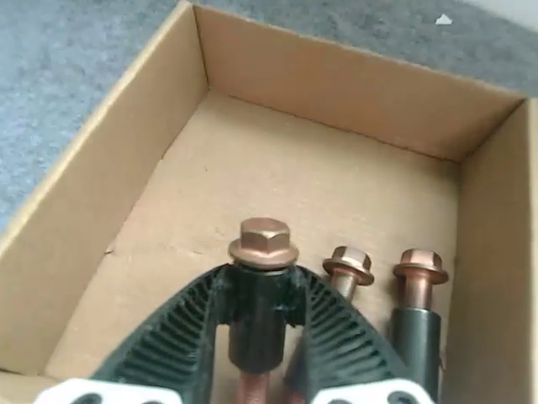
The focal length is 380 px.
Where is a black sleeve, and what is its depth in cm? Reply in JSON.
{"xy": [256, 323], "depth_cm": 10.9}
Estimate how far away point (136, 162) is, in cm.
16.1
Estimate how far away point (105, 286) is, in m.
0.15
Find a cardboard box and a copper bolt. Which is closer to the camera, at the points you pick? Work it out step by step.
Cardboard box: at (102, 211), depth ≈ 14.7 cm
Copper bolt: at (265, 242), depth ≈ 10.5 cm
Depths: 10.5 < 14.7
Closer: copper bolt
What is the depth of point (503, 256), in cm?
12.9
